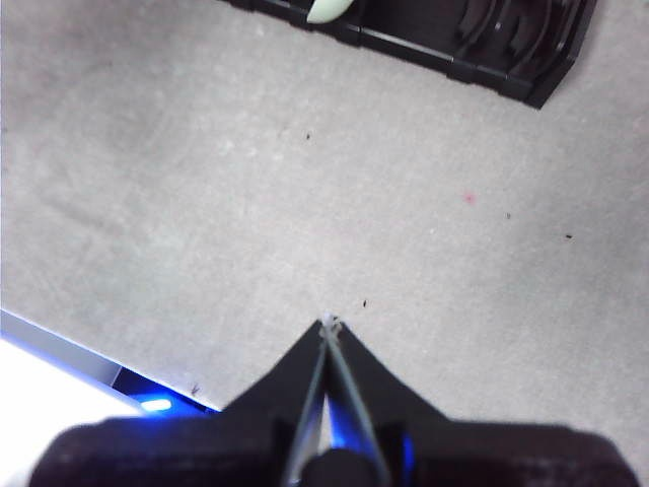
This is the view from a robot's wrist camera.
- Give me the range from the camera to the spot at pixel (343, 272). Answer in inches.
- about 15.9 in
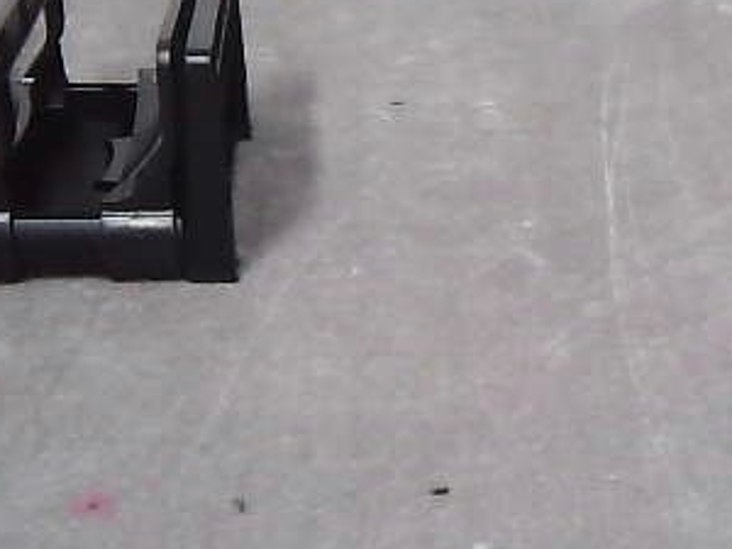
- Give me the range from the camera to the spot at pixel (699, 394). Answer in inches.
- about 12.7 in
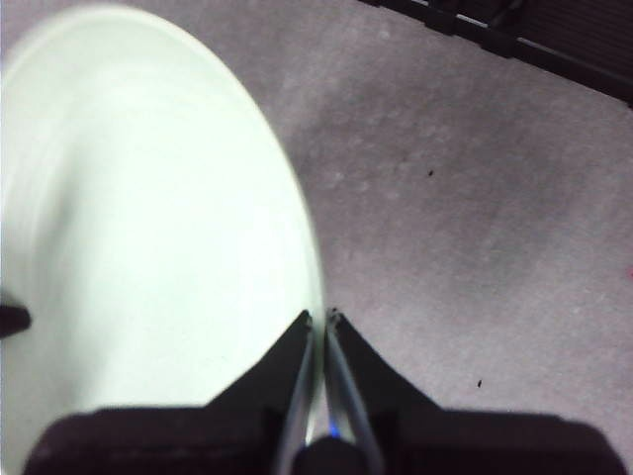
- Give me the range from the camera to the spot at pixel (233, 270). Answer in inches.
- about 6.3 in
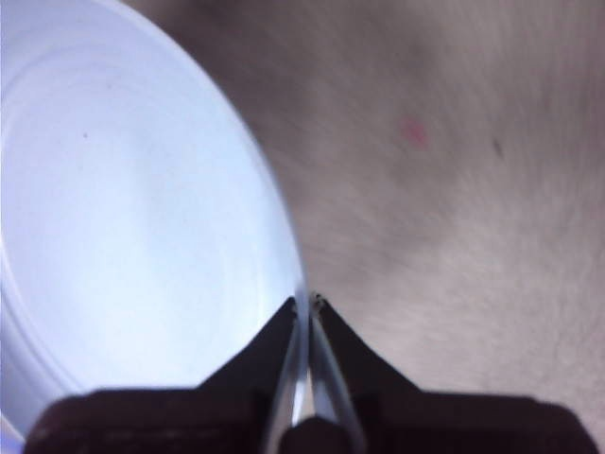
- Give me the range from the camera to the spot at pixel (566, 135). Answer in inches.
- about 7.6 in
